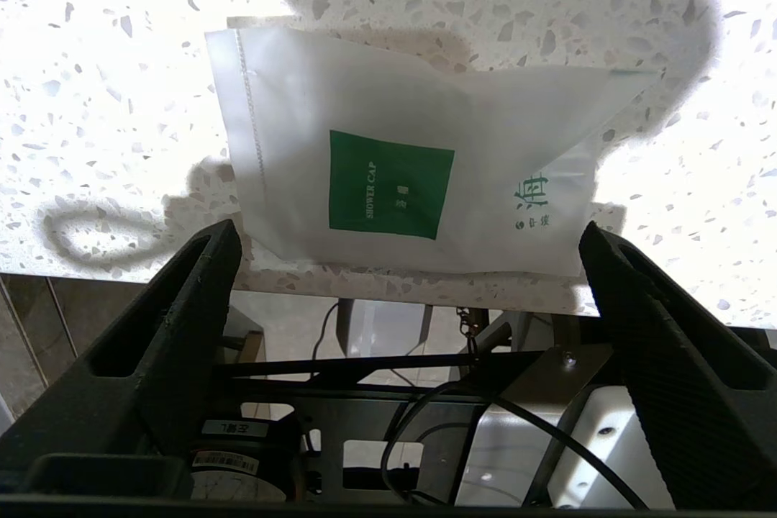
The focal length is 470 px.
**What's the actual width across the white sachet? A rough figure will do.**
6 centimetres

